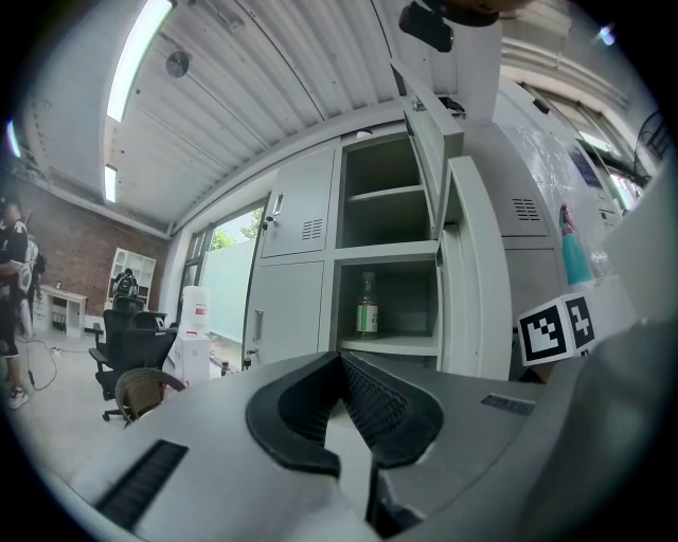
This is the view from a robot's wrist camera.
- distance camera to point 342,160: 51 centimeters.
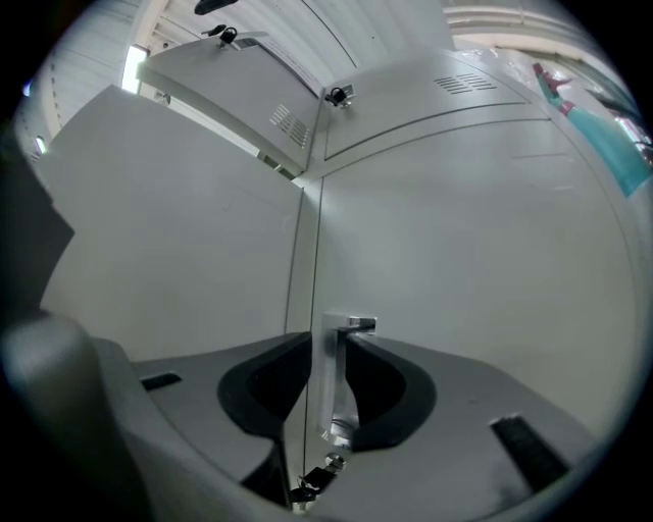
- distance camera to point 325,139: 20 centimeters.
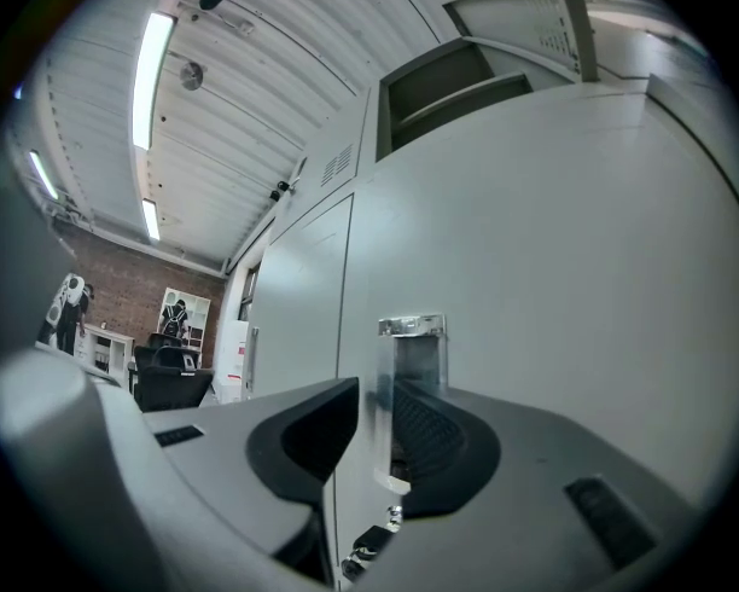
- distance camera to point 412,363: 11 centimeters.
